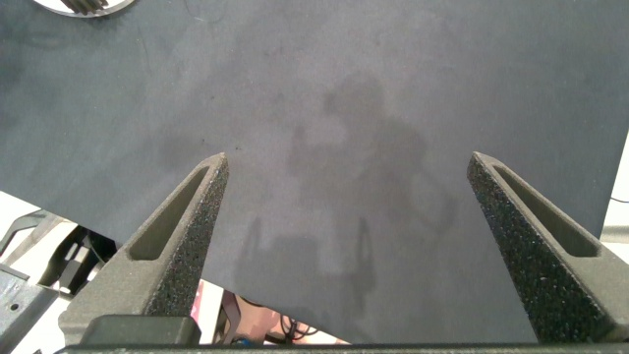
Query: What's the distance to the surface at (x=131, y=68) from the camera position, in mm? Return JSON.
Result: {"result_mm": 312}
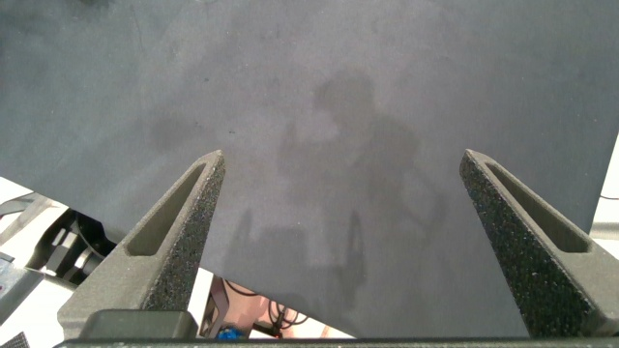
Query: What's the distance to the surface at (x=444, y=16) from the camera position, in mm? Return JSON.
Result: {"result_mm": 340}
